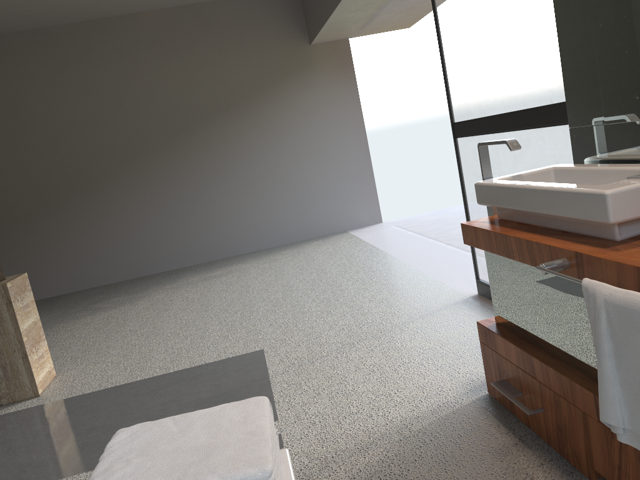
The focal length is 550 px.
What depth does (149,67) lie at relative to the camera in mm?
6436

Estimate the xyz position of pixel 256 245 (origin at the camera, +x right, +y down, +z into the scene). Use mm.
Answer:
(-789, 143, 6895)

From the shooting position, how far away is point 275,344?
3329mm

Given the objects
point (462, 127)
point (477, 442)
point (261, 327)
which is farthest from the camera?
point (261, 327)

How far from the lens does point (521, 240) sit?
1700 mm

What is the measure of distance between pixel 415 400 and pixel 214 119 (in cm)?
507

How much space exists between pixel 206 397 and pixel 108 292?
149 inches

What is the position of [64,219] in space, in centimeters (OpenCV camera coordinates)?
(-299, -17, 648)

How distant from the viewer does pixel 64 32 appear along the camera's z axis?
20.5 feet

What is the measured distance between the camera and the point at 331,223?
702 cm

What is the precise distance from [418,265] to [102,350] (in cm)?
250

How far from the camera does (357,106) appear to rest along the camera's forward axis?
6893 mm

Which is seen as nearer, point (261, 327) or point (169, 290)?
point (261, 327)

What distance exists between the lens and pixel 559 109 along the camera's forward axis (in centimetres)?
227

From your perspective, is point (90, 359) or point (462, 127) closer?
point (462, 127)

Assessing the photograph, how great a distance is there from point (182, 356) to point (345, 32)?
4.37m

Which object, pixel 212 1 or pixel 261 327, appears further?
pixel 212 1

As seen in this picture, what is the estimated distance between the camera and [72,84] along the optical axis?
20.7 ft

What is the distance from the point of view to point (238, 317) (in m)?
4.07

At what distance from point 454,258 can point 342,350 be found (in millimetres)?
1862

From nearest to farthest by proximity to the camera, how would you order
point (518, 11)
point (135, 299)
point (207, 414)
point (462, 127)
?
1. point (207, 414)
2. point (462, 127)
3. point (518, 11)
4. point (135, 299)

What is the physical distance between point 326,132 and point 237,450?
616cm

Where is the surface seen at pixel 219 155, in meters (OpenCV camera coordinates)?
(-1.22, -0.95, 6.69)
